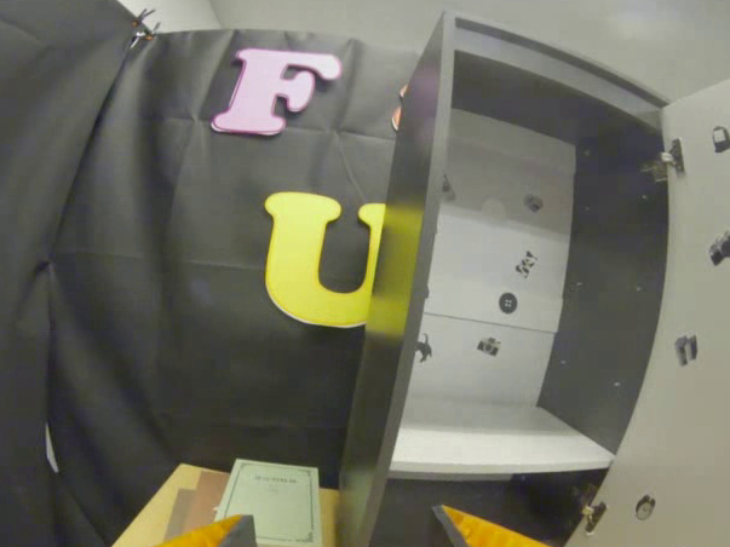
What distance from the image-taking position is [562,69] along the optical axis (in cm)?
45.5

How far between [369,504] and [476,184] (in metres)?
0.65

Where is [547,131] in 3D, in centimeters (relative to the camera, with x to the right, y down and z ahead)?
(39.1, -35.9, 71.6)

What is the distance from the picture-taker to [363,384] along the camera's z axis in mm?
576

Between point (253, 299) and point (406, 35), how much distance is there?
1048 millimetres

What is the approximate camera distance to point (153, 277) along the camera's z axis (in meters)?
0.80

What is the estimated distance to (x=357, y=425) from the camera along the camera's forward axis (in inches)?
22.29

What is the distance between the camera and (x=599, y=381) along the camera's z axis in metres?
0.54

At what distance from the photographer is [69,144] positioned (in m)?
0.71

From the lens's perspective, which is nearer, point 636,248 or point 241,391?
point 636,248

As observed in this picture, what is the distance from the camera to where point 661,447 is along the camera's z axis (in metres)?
0.34

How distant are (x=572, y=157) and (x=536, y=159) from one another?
102mm

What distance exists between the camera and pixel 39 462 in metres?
0.57

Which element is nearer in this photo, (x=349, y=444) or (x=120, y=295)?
(x=349, y=444)

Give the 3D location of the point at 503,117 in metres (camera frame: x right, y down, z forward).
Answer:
(0.289, -0.379, 0.718)

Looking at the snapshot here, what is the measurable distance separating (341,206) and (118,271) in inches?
22.17

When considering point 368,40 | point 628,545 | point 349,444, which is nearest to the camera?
point 628,545

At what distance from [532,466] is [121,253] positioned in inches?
37.27

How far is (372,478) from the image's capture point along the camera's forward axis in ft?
1.27

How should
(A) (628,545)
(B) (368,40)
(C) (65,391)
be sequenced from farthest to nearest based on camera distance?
(B) (368,40) → (C) (65,391) → (A) (628,545)

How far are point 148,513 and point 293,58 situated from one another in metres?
1.34

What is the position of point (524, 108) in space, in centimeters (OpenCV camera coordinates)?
(29.8, -36.1, 62.2)

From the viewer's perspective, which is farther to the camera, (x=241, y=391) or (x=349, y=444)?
(x=241, y=391)
